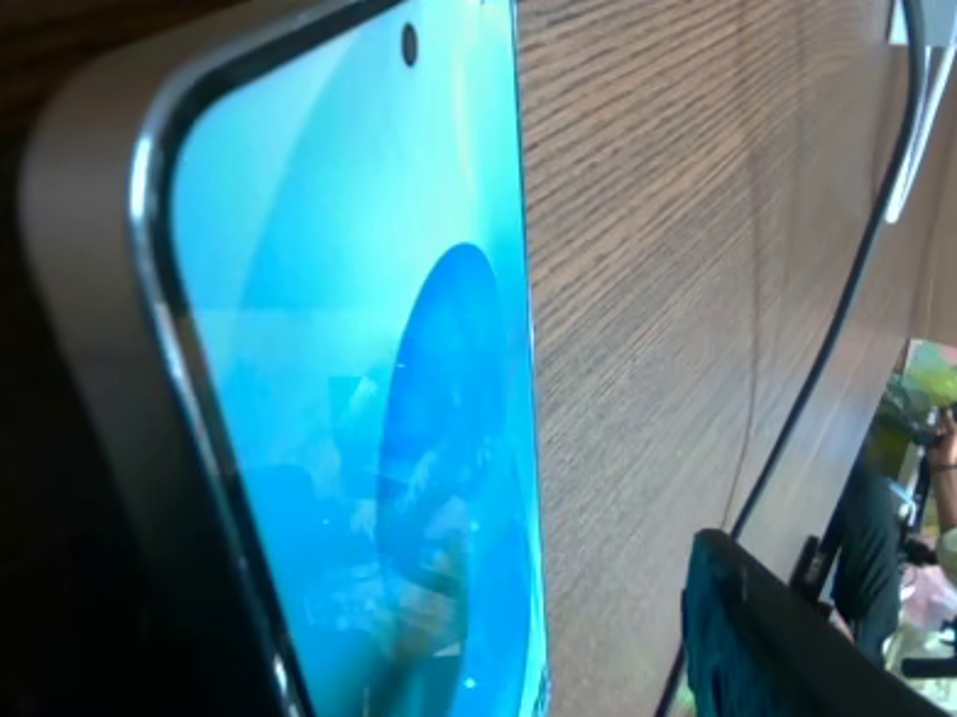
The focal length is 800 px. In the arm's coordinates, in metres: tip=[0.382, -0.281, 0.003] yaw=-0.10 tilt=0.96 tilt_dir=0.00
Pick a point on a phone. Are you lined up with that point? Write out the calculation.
Phone: at (275, 241)
Spot straight below the gripper: (371, 505)
Offset right in the picture: about -0.028 m
Offset up in the picture: about 0.048 m
Picture right, in the arm's axes = (cos(yaw), sin(yaw)) = (cos(-0.10), sin(-0.10)) = (0.995, -0.100)
Picture up, in the arm's axes = (-sin(yaw), cos(yaw)) = (0.100, 0.995)
Move = offset right * picture right + offset up * picture up = -0.028 * (0.995, -0.100) + 0.048 * (0.100, 0.995) = (-0.023, 0.051) m
New position = tip + move = (0.382, -0.281) + (-0.023, 0.051) = (0.359, -0.230) m
Length of the move = sqrt((-0.023)^2 + 0.051^2) = 0.056 m
Lined up (within 0.02 m)? 0.056 >= 0.02, so no
